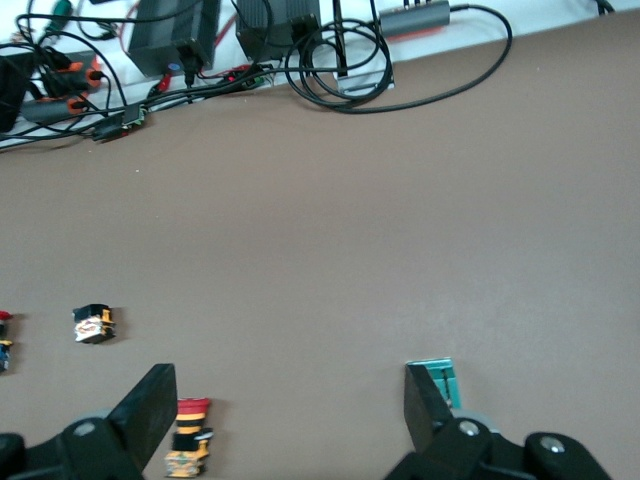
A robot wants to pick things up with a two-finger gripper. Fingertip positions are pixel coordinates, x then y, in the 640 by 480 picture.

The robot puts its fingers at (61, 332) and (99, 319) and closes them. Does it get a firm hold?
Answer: No

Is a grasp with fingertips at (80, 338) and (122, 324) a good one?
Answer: Yes

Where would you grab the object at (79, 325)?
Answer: [[86, 298], [116, 348]]

